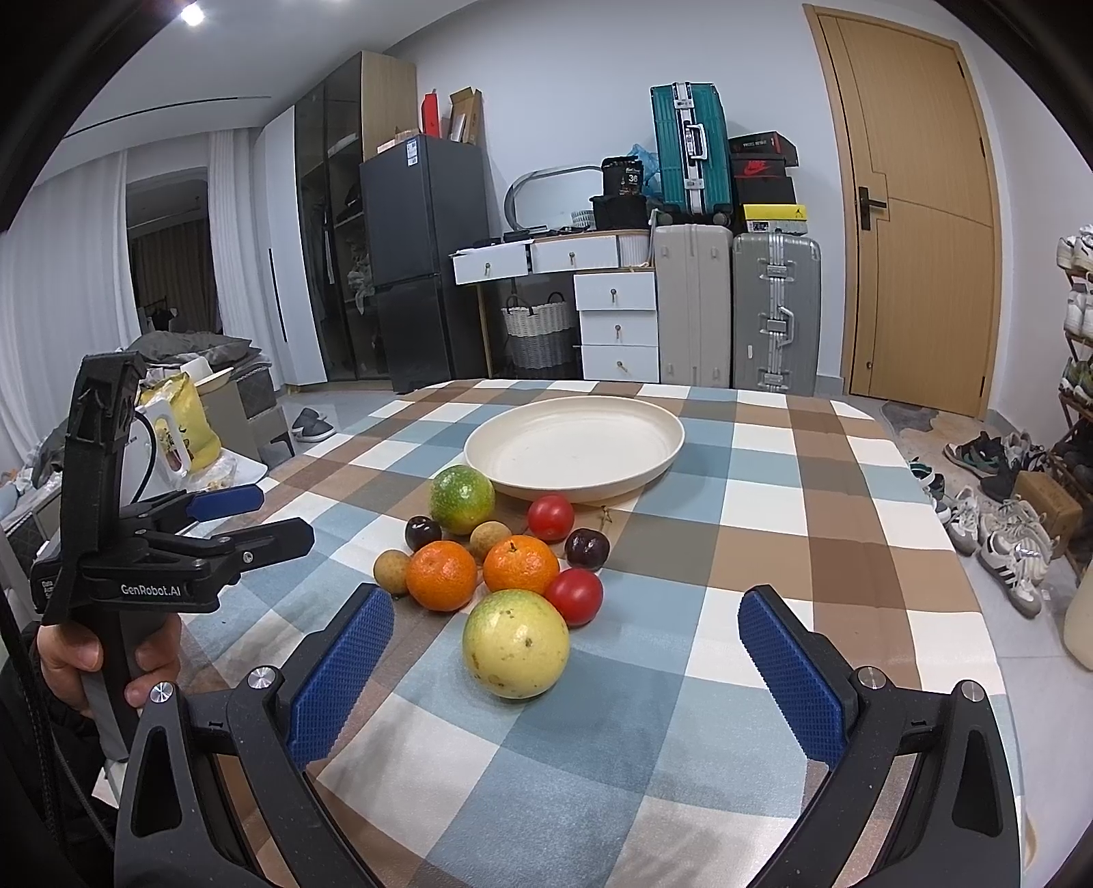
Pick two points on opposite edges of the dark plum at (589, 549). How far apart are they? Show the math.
Actual size: about 2.7 cm
Opposite edges: (564, 544), (609, 553)
Apparent size = sqrt((609 - 564)^2 + (553 - 544)^2) = 46 px
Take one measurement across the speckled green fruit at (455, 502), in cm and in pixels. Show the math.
Actual size: about 4.6 cm
Opposite edges: (435, 520), (486, 476)
Apparent size = sqrt((486 - 435)^2 + (520 - 476)^2) = 67 px
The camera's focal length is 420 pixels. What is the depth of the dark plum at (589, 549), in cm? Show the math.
Depth = focal length * actual size / apparent size = 420 * 2.7 / 46 = 24.7 cm
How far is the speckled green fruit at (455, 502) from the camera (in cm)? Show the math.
Depth = focal length * actual size / apparent size = 420 * 4.6 / 67 = 28.8 cm
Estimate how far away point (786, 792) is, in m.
0.114
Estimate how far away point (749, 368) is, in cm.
147.4
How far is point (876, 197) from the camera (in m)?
1.205
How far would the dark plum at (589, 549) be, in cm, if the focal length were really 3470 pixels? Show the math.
Depth = focal length * actual size / apparent size = 3470 * 2.7 / 46 = 203.7 cm
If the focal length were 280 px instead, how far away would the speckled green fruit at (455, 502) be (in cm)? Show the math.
Depth = focal length * actual size / apparent size = 280 * 4.6 / 67 = 19.2 cm
